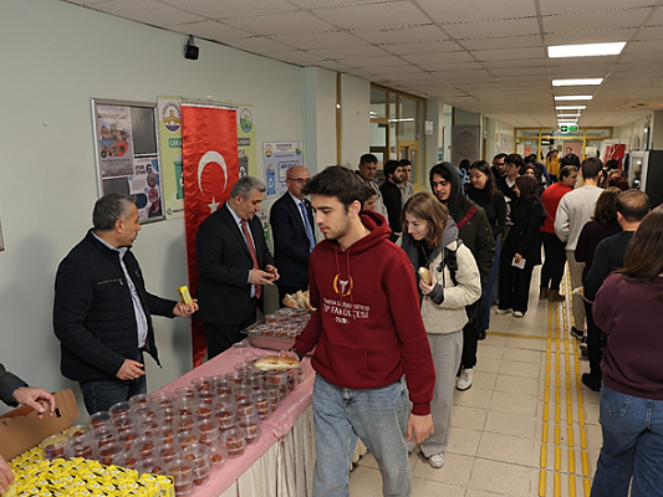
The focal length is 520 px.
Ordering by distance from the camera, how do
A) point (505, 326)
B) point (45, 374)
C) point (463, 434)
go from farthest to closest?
point (505, 326) > point (463, 434) > point (45, 374)

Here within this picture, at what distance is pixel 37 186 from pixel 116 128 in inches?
29.8

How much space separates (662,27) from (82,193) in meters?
4.51

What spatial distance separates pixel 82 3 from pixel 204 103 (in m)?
1.37

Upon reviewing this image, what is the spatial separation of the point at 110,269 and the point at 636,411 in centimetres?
257

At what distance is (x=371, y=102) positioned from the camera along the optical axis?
8251 millimetres

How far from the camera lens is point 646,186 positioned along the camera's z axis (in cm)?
717

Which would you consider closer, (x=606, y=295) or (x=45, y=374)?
(x=606, y=295)

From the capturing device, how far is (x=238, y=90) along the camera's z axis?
5.01 metres

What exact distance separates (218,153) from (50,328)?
2136 mm

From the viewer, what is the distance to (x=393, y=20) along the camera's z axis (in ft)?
12.7

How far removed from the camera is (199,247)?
3792 mm

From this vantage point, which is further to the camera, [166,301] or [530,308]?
[530,308]

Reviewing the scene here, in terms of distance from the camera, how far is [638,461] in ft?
7.50

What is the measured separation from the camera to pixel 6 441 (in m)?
2.03

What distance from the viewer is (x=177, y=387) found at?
2.78 metres

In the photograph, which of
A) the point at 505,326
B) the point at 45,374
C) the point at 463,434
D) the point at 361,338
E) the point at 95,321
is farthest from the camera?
the point at 505,326

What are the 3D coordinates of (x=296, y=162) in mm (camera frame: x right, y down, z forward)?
(-399, -993, 6024)

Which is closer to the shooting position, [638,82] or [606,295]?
[606,295]

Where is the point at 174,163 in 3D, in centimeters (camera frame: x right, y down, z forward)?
(-127, -69, 426)

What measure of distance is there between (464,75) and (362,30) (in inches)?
129

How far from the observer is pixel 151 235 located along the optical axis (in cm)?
407

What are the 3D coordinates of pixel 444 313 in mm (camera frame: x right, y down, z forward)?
(693, 399, 3200)
